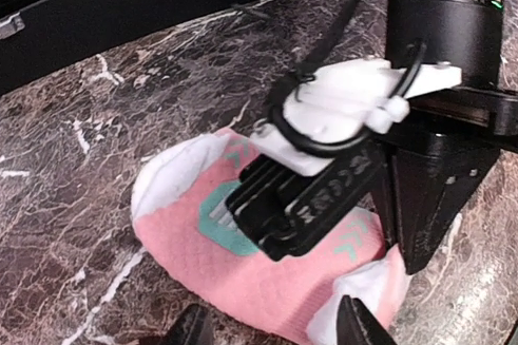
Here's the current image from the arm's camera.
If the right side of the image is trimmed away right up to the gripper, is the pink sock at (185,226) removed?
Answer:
No.
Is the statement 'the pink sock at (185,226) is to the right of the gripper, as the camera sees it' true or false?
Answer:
False.
